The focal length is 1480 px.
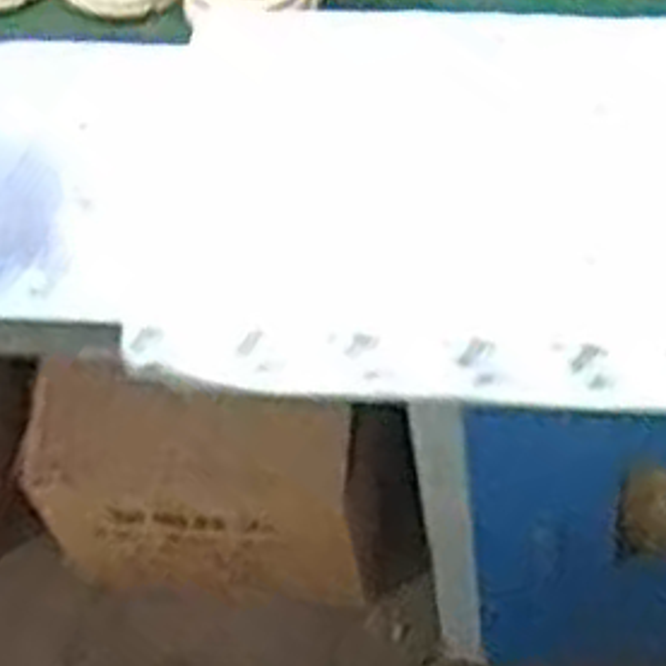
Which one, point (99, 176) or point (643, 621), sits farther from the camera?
point (643, 621)

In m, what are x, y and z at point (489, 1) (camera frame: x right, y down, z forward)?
(0.117, -0.248, 1.084)

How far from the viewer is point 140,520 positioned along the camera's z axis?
4.835 feet

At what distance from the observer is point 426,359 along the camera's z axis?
0.917 meters

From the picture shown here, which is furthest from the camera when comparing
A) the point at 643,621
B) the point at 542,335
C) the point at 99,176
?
the point at 643,621

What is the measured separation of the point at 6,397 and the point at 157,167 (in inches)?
24.74

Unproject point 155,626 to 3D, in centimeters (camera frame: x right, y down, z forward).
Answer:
(-17.8, 29.3, 153.4)

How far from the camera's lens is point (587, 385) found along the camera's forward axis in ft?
2.975

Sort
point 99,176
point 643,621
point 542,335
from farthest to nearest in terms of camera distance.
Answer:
point 643,621 > point 99,176 > point 542,335

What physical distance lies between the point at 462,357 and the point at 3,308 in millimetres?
313

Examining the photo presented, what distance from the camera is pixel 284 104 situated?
102.9cm

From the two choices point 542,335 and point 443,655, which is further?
point 443,655

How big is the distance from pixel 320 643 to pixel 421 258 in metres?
0.711

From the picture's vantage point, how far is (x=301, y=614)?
153.3cm

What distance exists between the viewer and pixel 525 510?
119.7 centimetres

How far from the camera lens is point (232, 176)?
3.290ft

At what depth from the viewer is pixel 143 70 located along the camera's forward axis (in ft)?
3.501

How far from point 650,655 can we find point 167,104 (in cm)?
75.7

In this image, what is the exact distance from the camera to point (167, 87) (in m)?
1.054

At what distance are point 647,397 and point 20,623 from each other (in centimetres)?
92.4

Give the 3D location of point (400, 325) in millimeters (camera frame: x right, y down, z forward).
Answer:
(42, -5, 924)

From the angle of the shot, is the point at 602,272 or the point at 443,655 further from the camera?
the point at 443,655

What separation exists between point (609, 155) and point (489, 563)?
1.380ft
